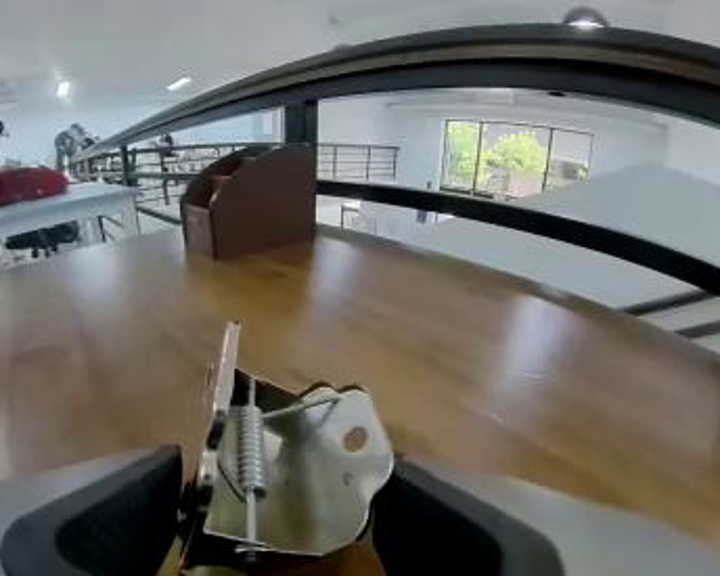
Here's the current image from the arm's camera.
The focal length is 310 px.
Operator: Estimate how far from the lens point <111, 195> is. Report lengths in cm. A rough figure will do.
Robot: 92 centimeters.
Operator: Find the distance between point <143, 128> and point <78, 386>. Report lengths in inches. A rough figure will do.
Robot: 54 inches.
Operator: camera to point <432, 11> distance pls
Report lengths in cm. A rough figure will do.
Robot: 415 centimeters.
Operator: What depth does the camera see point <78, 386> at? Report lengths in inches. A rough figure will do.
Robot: 5 inches.
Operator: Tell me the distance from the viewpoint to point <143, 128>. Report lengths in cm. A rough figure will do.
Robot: 103 centimeters.
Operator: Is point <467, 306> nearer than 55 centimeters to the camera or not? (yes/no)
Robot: Yes.
